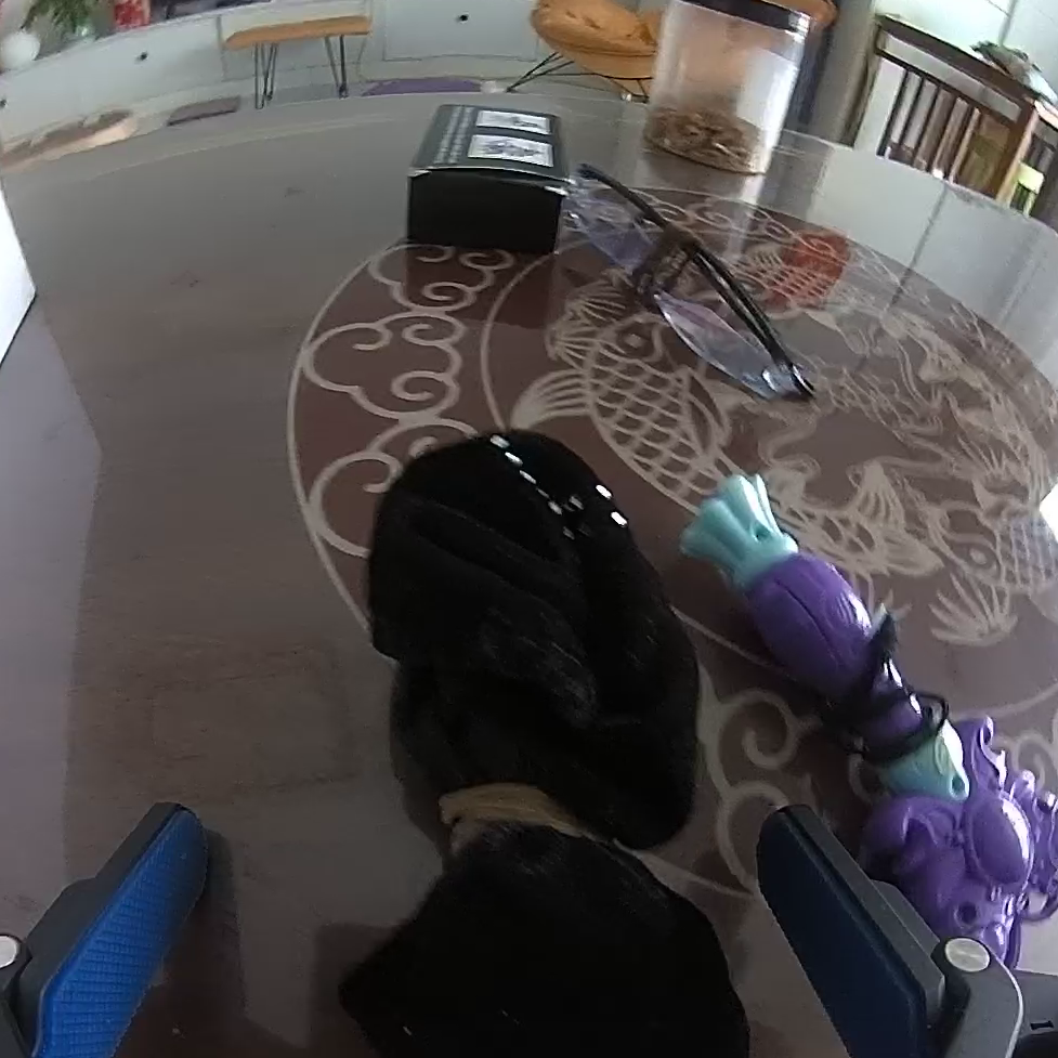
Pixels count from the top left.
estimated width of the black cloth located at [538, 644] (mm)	45
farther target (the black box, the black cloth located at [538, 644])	black box
